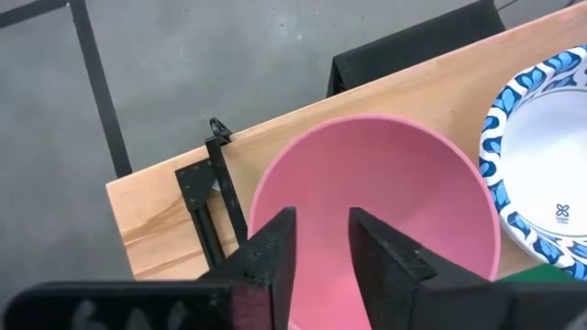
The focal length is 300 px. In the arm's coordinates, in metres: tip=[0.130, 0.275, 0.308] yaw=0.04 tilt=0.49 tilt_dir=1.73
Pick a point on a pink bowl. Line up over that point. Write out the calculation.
Pink bowl: pixel (370, 161)
Going straight down, the gripper lands at: (319, 213)
Offset right in the image ≈ 0.039 m
Offset up in the image ≈ 0.039 m
Image right, in the arm's axes = (cos(yaw), sin(yaw)) = (cos(0.04), sin(0.04)) = (0.999, 0.040)
Image up, in the arm's axes = (-sin(yaw), cos(yaw)) = (-0.040, 0.999)
Move = offset right × image right + offset up × image up = 0.039 × (0.999, 0.040) + 0.039 × (-0.040, 0.999) = (0.037, 0.041) m
New position = tip + move = (0.130, 0.275) + (0.037, 0.041) = (0.167, 0.316) m
Length of the move = √(0.037² + 0.041²) = 0.055 m
Lined up before moving (within 0.02 m)? 0.055 ≥ 0.02, so no
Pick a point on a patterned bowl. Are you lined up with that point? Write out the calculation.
Patterned bowl: pixel (533, 152)
Going straight down, the gripper lands at: (319, 213)
Offset right in the image ≈ 0.188 m
Offset up in the image ≈ 0.052 m
Image right, in the arm's axes = (cos(yaw), sin(yaw)) = (cos(0.04), sin(0.04)) = (0.999, 0.040)
Image up, in the arm's axes = (-sin(yaw), cos(yaw)) = (-0.040, 0.999)
Move = offset right × image right + offset up × image up = 0.188 × (0.999, 0.040) + 0.052 × (-0.040, 0.999) = (0.186, 0.059) m
New position = tip + move = (0.130, 0.275) + (0.186, 0.059) = (0.316, 0.334) m
Length of the move = √(0.186² + 0.059²) = 0.195 m
Lined up (within 0.02 m)? 0.195 ≥ 0.02, so no
